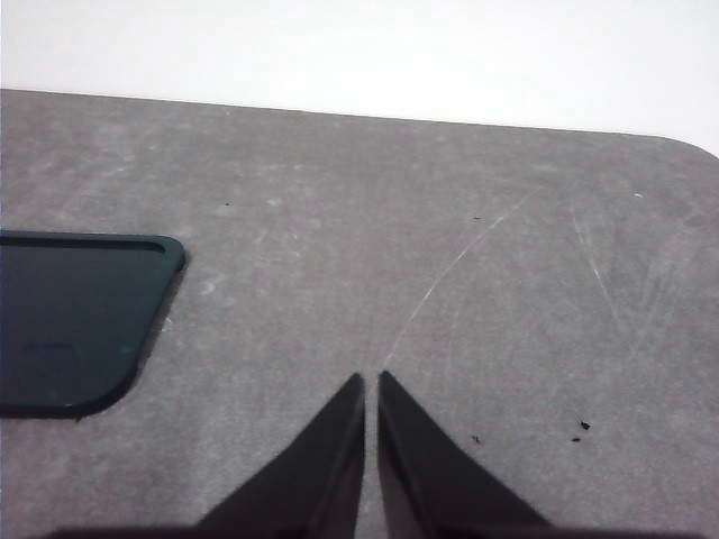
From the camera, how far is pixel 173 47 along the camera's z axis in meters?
0.637

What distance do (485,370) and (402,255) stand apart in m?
0.130

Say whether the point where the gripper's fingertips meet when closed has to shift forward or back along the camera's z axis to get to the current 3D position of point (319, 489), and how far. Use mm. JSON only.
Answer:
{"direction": "back", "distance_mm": 48}

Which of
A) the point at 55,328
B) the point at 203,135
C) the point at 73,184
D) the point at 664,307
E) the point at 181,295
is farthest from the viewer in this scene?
the point at 203,135

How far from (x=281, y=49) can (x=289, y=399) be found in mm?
514

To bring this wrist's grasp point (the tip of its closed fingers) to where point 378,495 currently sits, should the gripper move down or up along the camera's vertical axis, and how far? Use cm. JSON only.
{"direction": "down", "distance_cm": 7.2}

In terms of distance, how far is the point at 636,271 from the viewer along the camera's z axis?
1.364 feet

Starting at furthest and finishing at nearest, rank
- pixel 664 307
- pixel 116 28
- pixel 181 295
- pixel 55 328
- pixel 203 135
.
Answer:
pixel 116 28
pixel 203 135
pixel 664 307
pixel 181 295
pixel 55 328

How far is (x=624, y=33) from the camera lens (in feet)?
2.113

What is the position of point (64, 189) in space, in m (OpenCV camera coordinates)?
(-0.262, -0.068, 0.439)

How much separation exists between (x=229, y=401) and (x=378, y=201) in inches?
10.45

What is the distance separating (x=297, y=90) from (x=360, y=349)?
47.1 centimetres

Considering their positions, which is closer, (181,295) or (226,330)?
(226,330)

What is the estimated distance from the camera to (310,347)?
304mm

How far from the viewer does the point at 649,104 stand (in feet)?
2.285

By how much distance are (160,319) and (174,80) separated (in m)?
0.460

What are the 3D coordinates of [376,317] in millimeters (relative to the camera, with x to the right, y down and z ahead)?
(5, 33, 334)

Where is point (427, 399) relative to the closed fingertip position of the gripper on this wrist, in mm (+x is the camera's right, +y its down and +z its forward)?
(31, 42, 155)

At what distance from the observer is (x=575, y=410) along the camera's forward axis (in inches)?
11.10

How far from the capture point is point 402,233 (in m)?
0.433

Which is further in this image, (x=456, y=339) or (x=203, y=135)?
(x=203, y=135)

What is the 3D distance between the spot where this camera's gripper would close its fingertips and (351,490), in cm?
2.8

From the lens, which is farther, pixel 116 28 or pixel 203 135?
pixel 116 28

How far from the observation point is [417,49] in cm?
64.8

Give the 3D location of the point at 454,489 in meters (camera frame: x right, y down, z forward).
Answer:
(0.012, 0.032, 0.074)

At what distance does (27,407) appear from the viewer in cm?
24.4

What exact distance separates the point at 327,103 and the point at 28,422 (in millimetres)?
540
